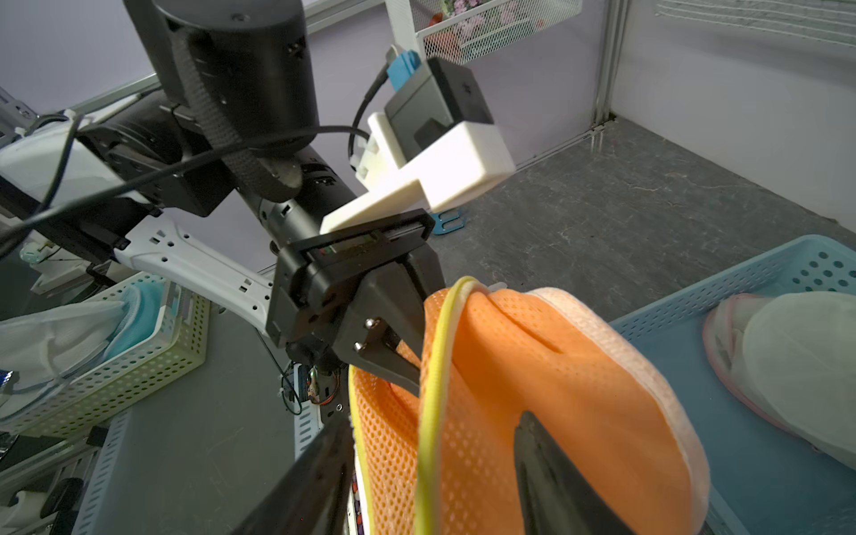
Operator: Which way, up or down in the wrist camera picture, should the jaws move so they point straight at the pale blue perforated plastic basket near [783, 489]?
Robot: down
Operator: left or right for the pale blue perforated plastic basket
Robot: right
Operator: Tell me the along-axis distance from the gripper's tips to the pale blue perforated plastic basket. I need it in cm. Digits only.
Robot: 11.1
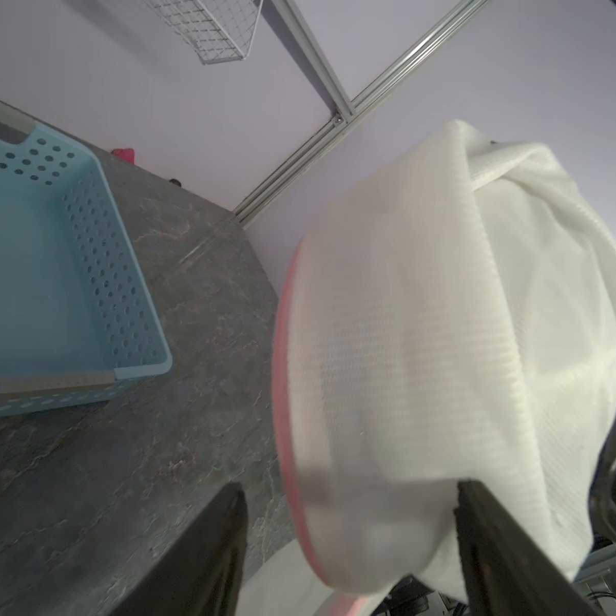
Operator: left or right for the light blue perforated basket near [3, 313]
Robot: left
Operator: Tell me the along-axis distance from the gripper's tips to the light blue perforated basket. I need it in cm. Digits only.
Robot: 22.4
